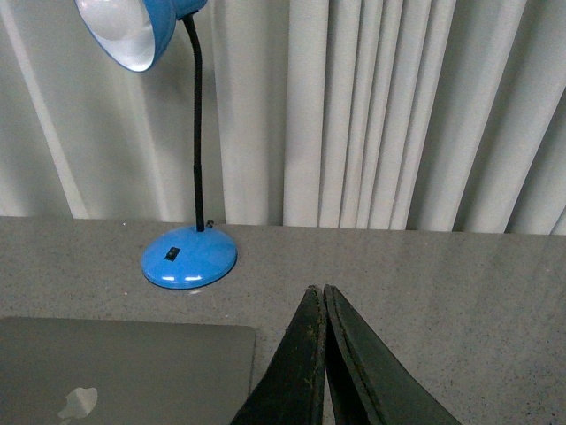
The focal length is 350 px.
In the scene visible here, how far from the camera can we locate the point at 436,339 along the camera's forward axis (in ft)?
1.332

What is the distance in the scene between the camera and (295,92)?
49.0cm

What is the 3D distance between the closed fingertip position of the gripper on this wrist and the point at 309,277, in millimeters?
403

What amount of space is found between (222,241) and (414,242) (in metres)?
0.311

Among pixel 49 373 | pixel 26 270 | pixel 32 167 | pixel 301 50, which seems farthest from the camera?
pixel 32 167

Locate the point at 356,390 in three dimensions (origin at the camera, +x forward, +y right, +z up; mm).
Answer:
(68, 14, -34)

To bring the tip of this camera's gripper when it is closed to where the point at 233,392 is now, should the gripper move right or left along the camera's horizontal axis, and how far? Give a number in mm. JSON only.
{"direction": "left", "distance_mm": 56}

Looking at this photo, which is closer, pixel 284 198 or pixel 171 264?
pixel 171 264

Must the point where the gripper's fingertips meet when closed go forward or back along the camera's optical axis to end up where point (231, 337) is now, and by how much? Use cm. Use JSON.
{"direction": "forward", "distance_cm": 29.8}

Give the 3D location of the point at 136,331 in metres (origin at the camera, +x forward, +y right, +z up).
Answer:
(0.403, -0.169, -0.132)

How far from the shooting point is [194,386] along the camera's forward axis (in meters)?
0.345

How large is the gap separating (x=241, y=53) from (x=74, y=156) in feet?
1.047

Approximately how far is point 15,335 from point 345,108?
493mm

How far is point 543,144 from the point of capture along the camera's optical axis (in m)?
0.539

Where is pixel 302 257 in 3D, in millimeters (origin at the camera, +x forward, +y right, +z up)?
(538, 28, -62)

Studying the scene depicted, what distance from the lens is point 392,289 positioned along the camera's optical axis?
1.576ft

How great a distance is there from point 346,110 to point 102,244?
430 millimetres

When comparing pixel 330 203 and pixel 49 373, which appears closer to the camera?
pixel 49 373

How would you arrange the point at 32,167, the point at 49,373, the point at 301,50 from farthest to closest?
1. the point at 32,167
2. the point at 301,50
3. the point at 49,373

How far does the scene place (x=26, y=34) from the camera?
0.456 metres

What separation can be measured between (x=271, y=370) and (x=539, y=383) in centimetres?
42.0

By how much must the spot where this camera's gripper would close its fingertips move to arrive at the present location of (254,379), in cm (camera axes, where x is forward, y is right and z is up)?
(25.8, -3.8, -14.4)

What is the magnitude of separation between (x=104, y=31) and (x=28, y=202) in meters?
0.443

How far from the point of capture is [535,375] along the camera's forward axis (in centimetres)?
36.7

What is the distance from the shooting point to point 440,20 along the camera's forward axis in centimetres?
42.7

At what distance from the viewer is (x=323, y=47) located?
17.61 inches

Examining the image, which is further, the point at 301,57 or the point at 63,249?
the point at 63,249
